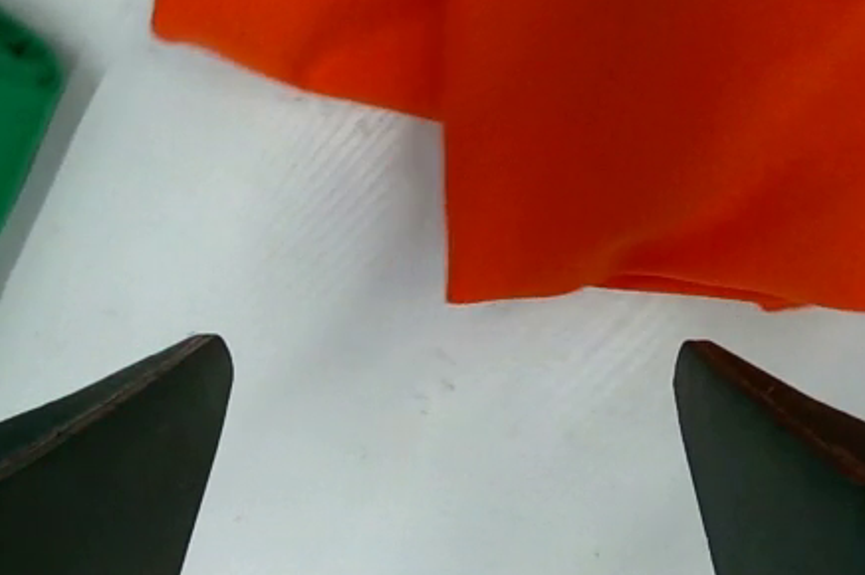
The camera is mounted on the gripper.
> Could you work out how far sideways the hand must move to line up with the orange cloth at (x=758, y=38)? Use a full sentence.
Seen from the wrist camera, the orange cloth is offset from the fingertips by 0.064 meters right.
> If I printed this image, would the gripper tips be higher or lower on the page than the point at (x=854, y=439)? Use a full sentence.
In the image, the gripper tips appear higher than the point at (x=854, y=439).
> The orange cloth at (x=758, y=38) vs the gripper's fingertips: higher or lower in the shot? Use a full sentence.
In the shot, the orange cloth at (x=758, y=38) appears higher than the gripper's fingertips.
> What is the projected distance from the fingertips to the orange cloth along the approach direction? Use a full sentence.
Counting only the direction the gripper points, the orange cloth is ahead of the jaw tips by 0.060 meters.
